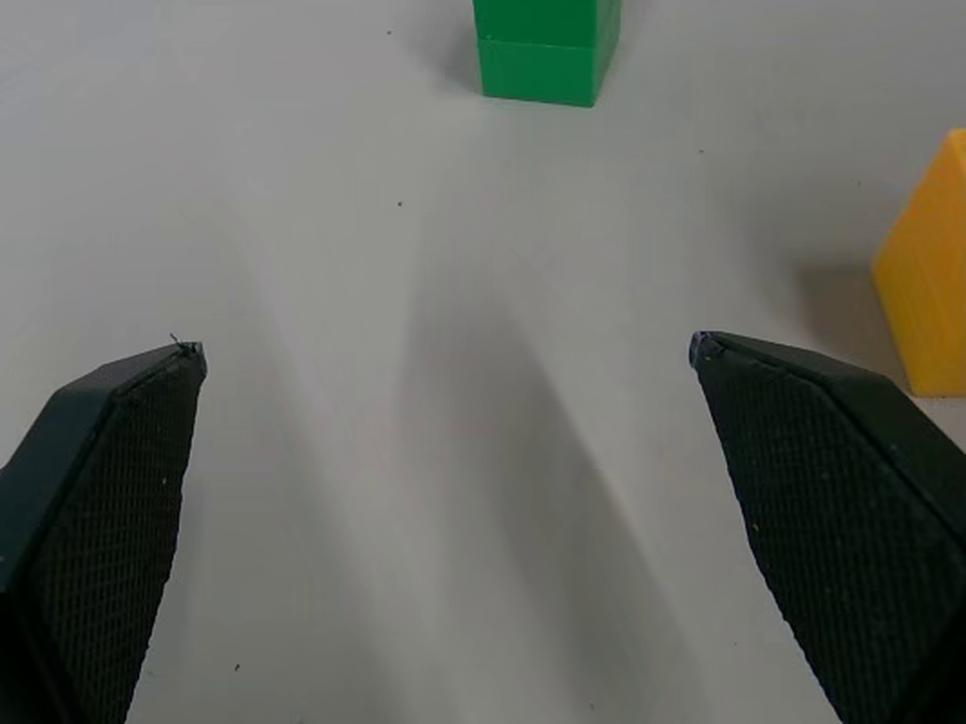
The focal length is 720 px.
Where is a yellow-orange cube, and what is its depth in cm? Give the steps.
Location: (919, 268)
Opposite edges: (919, 185), (919, 395)
Apparent size = 395 - 185 = 210 px
Real size ≈ 3.7 cm
Depth = focal length * real size / apparent size = 720 * 3.7 / 210 = 12.7 cm
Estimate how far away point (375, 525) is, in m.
0.132
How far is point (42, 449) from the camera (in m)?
0.067
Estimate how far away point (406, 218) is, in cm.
17.6
